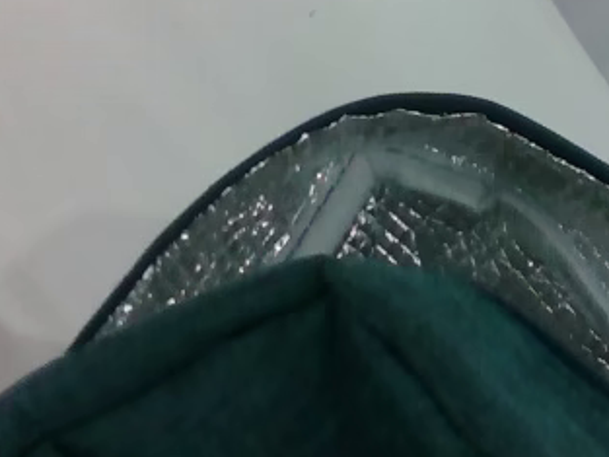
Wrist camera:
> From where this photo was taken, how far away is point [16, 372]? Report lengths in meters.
Maybe 0.370 m.
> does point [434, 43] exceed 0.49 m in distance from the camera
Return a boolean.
True
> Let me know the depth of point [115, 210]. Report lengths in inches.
It's 17.2 in away.
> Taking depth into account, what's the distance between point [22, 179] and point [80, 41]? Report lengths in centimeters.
Roughly 8.2 cm.
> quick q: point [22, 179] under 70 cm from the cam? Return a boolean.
True
